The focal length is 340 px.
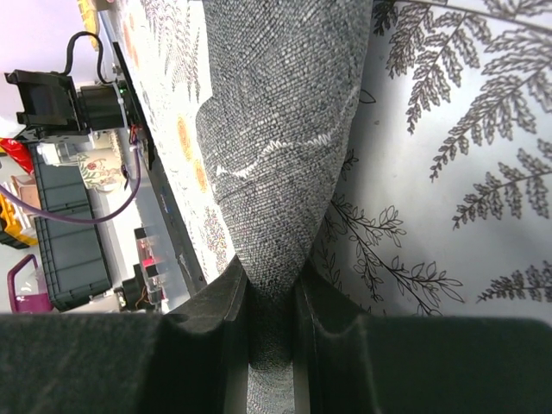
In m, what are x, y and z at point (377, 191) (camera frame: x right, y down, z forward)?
(0.030, -0.006, 0.100)

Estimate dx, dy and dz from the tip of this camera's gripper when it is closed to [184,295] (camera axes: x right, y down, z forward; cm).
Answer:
(-13.8, 10.9, 36.4)

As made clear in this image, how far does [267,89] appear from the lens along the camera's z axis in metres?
0.078

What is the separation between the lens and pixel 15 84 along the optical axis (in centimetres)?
38.5

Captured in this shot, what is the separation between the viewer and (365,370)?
33 mm

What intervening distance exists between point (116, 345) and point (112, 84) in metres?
0.524

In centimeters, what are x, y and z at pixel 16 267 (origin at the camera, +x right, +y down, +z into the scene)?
(-155.5, 34.1, 200.7)

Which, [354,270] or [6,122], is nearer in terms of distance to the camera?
[354,270]

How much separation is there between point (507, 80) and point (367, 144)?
0.040 meters

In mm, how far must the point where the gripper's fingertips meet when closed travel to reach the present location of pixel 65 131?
411

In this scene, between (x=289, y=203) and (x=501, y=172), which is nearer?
(x=501, y=172)

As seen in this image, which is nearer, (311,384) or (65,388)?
(65,388)

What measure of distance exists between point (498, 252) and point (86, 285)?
2304 millimetres

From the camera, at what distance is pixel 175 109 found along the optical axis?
285 mm

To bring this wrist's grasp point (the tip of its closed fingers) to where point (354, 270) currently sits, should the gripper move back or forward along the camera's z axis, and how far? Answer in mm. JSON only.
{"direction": "back", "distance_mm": 30}

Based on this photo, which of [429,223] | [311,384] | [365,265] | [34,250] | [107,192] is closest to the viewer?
[311,384]

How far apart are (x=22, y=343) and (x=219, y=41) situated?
0.238 ft

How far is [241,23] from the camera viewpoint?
75 mm

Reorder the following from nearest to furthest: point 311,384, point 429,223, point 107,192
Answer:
1. point 311,384
2. point 429,223
3. point 107,192

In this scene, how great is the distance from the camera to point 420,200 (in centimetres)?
8.7

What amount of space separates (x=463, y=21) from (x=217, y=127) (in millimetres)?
59

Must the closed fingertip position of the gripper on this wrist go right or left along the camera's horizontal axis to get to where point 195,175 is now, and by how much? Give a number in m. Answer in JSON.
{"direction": "left", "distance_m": 0.066}

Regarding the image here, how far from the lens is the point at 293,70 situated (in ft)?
0.249

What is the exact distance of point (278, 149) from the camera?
0.082 meters

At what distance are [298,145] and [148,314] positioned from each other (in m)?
0.058

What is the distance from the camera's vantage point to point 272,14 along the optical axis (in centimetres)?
7.3

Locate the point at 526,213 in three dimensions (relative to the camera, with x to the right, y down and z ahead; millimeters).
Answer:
(49, 1, 66)
